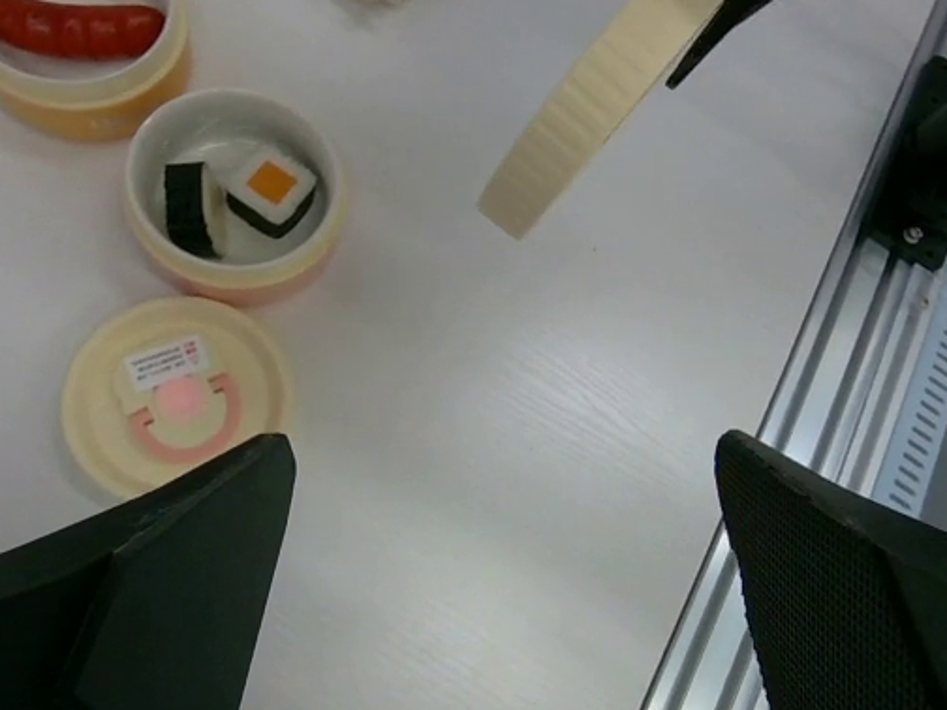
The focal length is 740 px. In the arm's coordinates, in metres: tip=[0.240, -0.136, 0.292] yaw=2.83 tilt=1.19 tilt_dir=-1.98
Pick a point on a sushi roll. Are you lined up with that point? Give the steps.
Sushi roll: at (196, 226)
Going straight down, the gripper lands at: (383, 541)
Offset right in the picture ≈ -0.108 m
Offset up in the picture ≈ 0.151 m
Picture right, in the arm's axes = (cos(yaw), sin(yaw)) = (cos(2.83), sin(2.83)) = (-0.952, 0.307)
Picture up, in the arm's axes = (-sin(yaw), cos(yaw)) = (-0.307, -0.952)
Move = offset right * picture right + offset up * picture up = -0.108 * (-0.952, 0.307) + 0.151 * (-0.307, -0.952) = (0.056, -0.177) m
Target = tip + move = (0.240, -0.136) + (0.056, -0.177) = (0.296, -0.313) m
Length of the move = sqrt(0.056^2 + (-0.177)^2) = 0.186 m
Lined up (within 0.02 m)? 0.186 >= 0.02, so no
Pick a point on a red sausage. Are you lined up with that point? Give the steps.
Red sausage: at (51, 29)
Going straight down, the gripper lands at: (383, 541)
Offset right in the picture ≈ -0.197 m
Offset up in the picture ≈ 0.264 m
Picture right, in the arm's axes = (cos(yaw), sin(yaw)) = (cos(2.83), sin(2.83)) = (-0.952, 0.307)
Picture up, in the arm's axes = (-sin(yaw), cos(yaw)) = (-0.307, -0.952)
Move = offset right * picture right + offset up * picture up = -0.197 * (-0.952, 0.307) + 0.264 * (-0.307, -0.952) = (0.106, -0.312) m
Target = tip + move = (0.240, -0.136) + (0.106, -0.312) = (0.346, -0.448) m
Length of the move = sqrt(0.106^2 + (-0.312)^2) = 0.330 m
Lined up (within 0.02 m)? 0.330 >= 0.02, so no
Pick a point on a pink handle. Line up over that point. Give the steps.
Pink handle: at (222, 384)
Going straight down, the gripper lands at: (383, 541)
Offset right in the picture ≈ -0.092 m
Offset up in the picture ≈ 0.080 m
Picture right, in the arm's axes = (cos(yaw), sin(yaw)) = (cos(2.83), sin(2.83)) = (-0.952, 0.307)
Picture up, in the arm's axes = (-sin(yaw), cos(yaw)) = (-0.307, -0.952)
Move = offset right * picture right + offset up * picture up = -0.092 * (-0.952, 0.307) + 0.080 * (-0.307, -0.952) = (0.063, -0.104) m
Target = tip + move = (0.240, -0.136) + (0.063, -0.104) = (0.303, -0.240) m
Length of the move = sqrt(0.063^2 + (-0.104)^2) = 0.122 m
Lined up before moving (within 0.02 m)? 0.122 >= 0.02, so no
